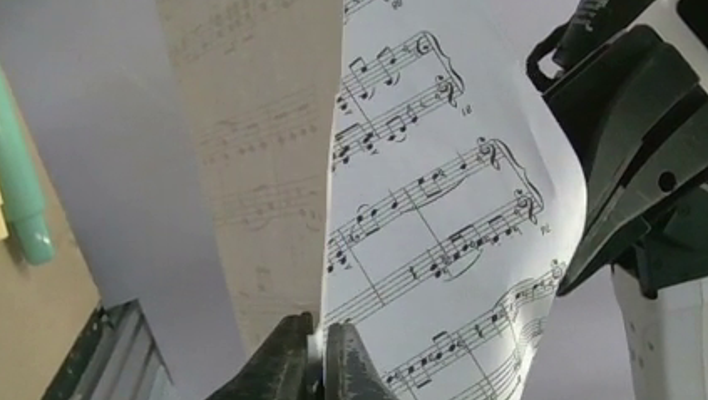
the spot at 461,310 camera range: 21.5 cm
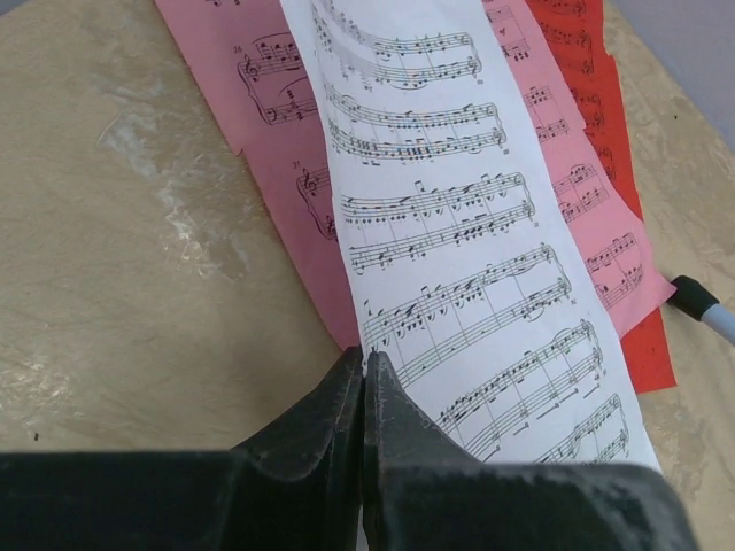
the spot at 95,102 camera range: 18.6 cm
